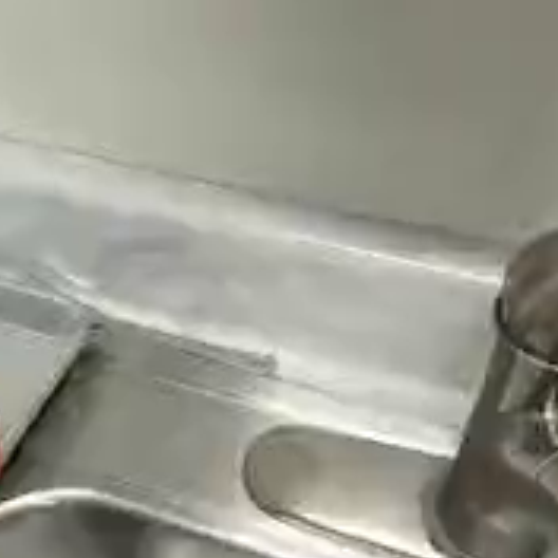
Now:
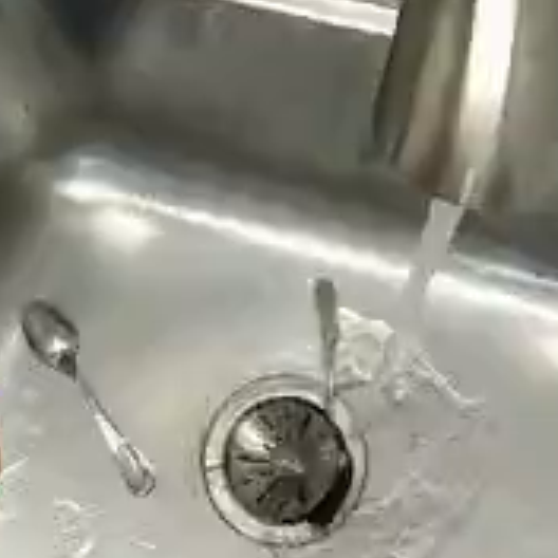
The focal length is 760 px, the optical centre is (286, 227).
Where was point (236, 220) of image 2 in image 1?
out of view
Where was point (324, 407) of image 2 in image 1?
out of view
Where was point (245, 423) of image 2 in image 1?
out of view
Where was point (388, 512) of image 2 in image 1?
out of view
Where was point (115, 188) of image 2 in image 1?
out of view
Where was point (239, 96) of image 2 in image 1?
out of view
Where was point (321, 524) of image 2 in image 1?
out of view
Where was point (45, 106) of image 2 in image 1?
out of view
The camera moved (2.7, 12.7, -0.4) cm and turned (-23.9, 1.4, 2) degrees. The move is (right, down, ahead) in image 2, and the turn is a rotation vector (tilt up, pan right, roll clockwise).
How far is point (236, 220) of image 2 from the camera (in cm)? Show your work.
Same point in image 1: out of view, so can't triangulate
Depth ≈ 57.2 cm
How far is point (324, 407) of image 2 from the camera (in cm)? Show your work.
Same point in image 1: out of view, so can't triangulate
Depth ≈ 53.8 cm
